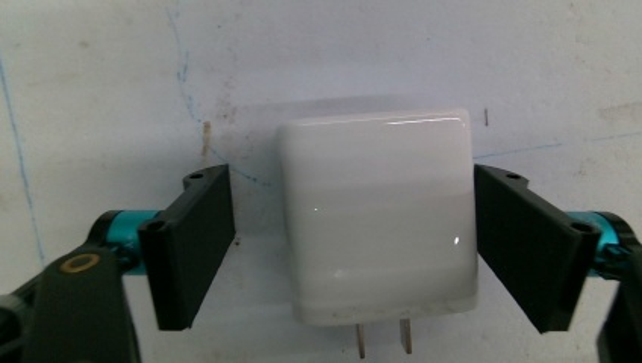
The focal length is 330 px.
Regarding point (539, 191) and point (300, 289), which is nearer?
point (300, 289)

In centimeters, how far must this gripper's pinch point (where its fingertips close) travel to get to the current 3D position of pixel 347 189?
3.9

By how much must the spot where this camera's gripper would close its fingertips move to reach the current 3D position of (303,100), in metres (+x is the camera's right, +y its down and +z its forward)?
(-0.015, -0.032, -0.013)

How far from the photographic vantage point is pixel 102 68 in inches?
3.85

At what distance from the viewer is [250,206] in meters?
0.101

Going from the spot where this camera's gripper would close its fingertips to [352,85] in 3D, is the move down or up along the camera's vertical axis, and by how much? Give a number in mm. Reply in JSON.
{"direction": "up", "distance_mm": 37}

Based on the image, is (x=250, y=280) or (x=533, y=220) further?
(x=250, y=280)

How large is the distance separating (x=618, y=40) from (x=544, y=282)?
0.089 m

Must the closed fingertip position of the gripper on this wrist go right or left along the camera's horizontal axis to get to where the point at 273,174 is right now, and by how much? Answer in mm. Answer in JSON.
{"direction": "left", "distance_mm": 24}

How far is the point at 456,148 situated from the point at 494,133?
0.037 metres

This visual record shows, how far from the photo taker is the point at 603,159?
0.104m

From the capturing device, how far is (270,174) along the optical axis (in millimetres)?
101

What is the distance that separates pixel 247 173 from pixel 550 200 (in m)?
0.096

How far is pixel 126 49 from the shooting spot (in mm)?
98

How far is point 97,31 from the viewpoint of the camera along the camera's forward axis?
9.7 centimetres

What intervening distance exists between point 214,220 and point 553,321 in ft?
0.248

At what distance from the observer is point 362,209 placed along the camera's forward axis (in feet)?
0.246

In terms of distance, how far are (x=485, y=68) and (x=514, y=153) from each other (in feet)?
0.092

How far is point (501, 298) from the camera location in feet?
0.345

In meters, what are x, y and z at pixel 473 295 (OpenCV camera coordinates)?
(0.036, 0.027, 0.077)

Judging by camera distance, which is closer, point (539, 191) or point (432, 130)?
point (432, 130)

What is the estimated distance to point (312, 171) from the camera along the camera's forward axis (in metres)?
0.075

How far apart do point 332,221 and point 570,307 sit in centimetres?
4.9

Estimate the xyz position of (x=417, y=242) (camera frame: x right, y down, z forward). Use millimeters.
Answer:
(22, 14, 75)

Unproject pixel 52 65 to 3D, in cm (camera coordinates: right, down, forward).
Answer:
(-8.0, -3.5, 9.7)
